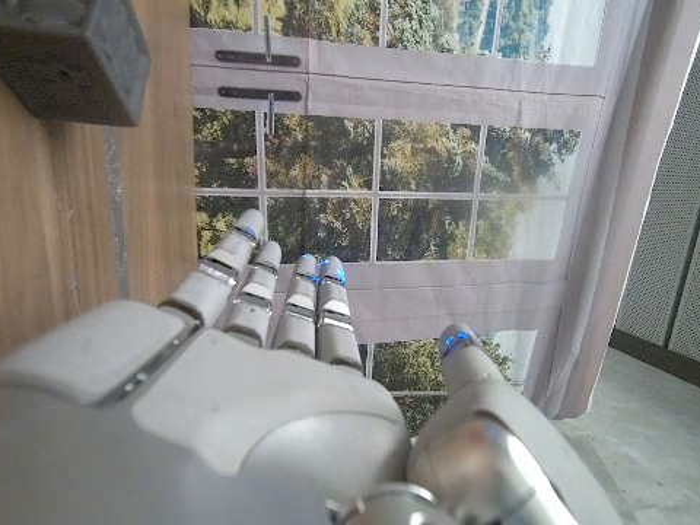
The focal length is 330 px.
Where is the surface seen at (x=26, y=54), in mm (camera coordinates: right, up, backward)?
(-152, 90, -153)

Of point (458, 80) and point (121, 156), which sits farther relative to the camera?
point (458, 80)

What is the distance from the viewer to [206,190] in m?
0.530

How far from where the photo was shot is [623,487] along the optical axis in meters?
0.667

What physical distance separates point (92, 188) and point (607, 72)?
2.657 ft

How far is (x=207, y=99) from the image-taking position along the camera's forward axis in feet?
1.661

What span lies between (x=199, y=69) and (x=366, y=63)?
26.0 centimetres

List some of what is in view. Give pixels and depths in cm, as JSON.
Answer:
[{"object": "block", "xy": [53, 56], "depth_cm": 15.5}]

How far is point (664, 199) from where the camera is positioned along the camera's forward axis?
1.225 m

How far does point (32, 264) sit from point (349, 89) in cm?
48.2

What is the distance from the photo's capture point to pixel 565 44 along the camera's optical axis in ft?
1.959

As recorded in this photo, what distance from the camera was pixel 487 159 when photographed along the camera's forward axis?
619 millimetres

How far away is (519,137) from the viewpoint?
2.037ft

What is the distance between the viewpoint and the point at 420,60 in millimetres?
559

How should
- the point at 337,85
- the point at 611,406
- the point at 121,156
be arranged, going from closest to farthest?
the point at 121,156 < the point at 337,85 < the point at 611,406

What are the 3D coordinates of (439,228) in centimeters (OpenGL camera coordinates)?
(17.0, 5.9, -62.9)

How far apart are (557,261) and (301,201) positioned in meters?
0.546

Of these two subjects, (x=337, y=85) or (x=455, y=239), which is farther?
(x=455, y=239)
